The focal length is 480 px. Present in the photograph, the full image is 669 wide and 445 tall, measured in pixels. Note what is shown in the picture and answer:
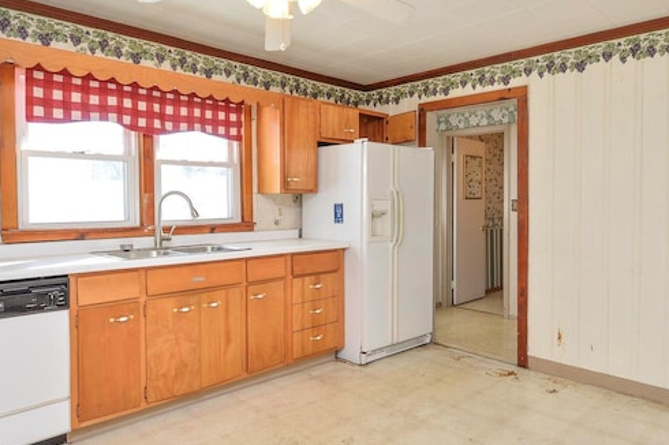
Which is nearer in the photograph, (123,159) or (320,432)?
(320,432)

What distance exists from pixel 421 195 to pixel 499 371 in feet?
4.95

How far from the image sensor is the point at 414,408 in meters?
3.00

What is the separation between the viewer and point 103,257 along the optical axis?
2.80 m

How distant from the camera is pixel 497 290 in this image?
21.7ft

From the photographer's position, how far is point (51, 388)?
2425mm

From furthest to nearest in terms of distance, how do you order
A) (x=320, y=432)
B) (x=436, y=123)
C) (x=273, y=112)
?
(x=436, y=123)
(x=273, y=112)
(x=320, y=432)

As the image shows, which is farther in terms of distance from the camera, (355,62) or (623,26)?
(355,62)

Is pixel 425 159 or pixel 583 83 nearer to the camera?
pixel 583 83

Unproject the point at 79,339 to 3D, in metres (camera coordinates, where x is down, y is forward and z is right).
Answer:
(0.60, 2.52, -1.32)

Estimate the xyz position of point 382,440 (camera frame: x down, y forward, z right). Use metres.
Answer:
(1.15, 2.61, 0.26)

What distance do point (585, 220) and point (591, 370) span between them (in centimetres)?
104

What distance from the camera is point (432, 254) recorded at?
4.31 metres

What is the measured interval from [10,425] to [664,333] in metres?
3.72

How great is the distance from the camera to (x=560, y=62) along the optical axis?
3.49 metres

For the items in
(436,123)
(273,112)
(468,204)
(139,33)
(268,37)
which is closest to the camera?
(268,37)

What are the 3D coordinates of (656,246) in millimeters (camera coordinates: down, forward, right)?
(150, 3131, 2057)

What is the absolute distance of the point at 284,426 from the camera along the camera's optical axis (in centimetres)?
276

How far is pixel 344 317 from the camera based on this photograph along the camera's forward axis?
12.7ft

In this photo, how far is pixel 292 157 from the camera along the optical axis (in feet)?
12.6

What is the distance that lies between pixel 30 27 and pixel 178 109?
0.98m

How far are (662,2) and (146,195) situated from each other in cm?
343

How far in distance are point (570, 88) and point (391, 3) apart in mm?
2015
